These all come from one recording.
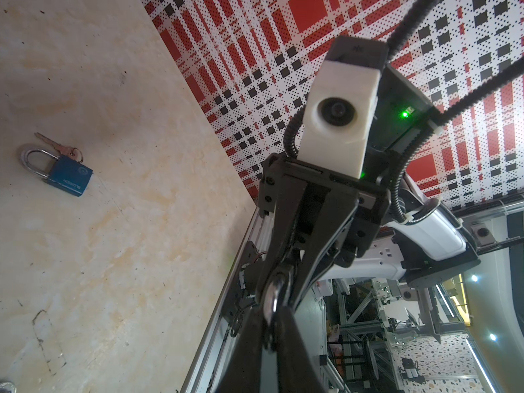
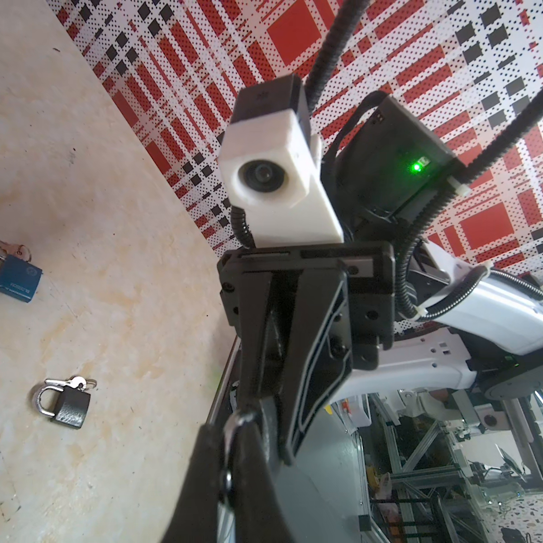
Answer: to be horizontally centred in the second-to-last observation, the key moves right.
